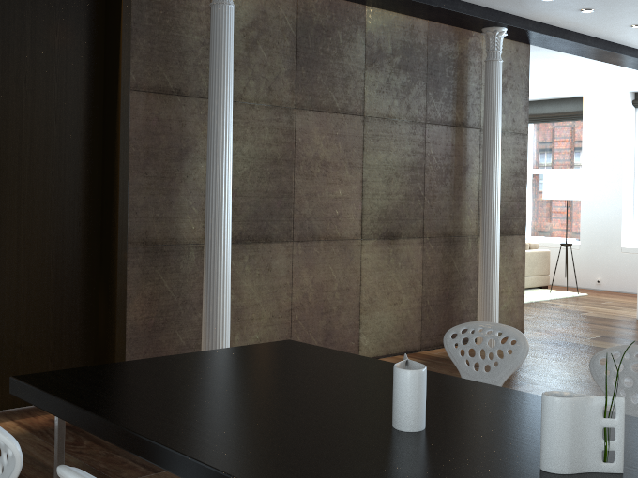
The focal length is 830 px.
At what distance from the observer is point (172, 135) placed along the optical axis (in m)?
5.56

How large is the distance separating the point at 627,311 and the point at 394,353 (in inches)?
173

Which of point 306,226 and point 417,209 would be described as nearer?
point 306,226

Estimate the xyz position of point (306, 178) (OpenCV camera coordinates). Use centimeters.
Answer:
(-10, -46, 635)

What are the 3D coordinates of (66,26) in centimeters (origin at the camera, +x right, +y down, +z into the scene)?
(-160, -135, 528)

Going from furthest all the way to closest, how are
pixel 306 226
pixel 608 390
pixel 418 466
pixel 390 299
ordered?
pixel 390 299 → pixel 306 226 → pixel 608 390 → pixel 418 466

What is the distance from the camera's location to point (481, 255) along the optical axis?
295 inches

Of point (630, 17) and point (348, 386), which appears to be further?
point (630, 17)

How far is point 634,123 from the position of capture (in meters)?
12.3

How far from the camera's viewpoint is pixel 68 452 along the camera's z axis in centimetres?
440

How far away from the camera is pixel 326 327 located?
6.57 meters

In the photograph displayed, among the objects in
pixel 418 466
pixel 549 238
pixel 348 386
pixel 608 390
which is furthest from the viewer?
pixel 549 238

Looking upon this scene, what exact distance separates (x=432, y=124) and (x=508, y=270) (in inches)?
70.1

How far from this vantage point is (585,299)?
1132 cm

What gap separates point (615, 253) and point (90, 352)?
8.97 meters

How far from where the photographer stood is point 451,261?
753 cm

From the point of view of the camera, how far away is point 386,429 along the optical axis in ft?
7.39

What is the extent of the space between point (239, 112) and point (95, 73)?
103 cm

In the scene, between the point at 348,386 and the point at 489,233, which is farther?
the point at 489,233

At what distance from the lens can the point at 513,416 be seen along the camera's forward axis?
2.40 meters

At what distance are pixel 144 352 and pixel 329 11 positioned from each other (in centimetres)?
293

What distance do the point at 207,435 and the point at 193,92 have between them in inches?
151

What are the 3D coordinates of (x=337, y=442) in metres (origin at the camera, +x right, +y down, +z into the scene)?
(0.05, 0.51, 2.13)
